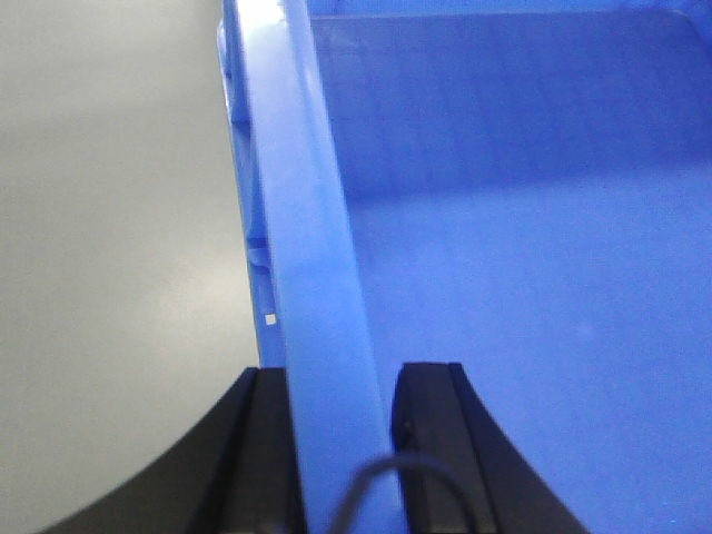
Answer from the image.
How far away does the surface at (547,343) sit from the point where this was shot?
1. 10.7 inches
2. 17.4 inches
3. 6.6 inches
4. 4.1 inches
1
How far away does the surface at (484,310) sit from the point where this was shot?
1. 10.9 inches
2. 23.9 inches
1
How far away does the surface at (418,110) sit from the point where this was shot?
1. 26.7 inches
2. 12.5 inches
2
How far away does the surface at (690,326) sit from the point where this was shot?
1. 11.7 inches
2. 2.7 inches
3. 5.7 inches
1
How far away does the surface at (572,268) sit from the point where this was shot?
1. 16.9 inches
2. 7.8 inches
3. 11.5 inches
3
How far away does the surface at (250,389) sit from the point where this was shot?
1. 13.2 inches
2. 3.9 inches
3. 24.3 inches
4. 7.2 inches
2
